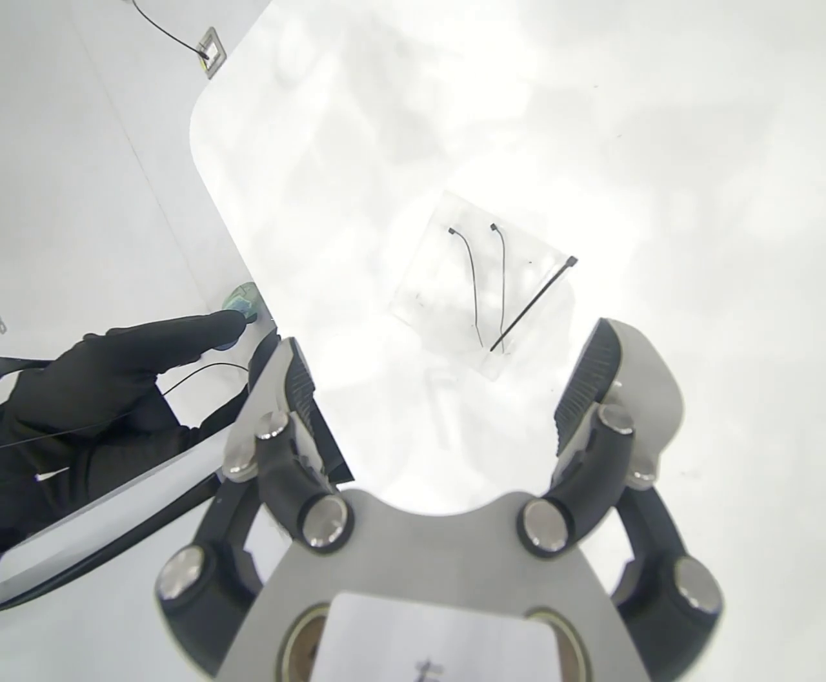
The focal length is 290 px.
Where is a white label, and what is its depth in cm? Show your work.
Pixel: (374, 638)
Edges: (322, 637), (554, 637)
Size in the image = 554 − 322 = 232 px
Actual size ≈ 3.5 cm
Distance from the camera = focal length × actual size ÷ size in the image = 290 × 3.5 ÷ 232 = 4.4 cm
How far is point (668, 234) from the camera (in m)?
0.179
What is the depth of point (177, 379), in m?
1.416
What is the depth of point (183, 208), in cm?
129.0
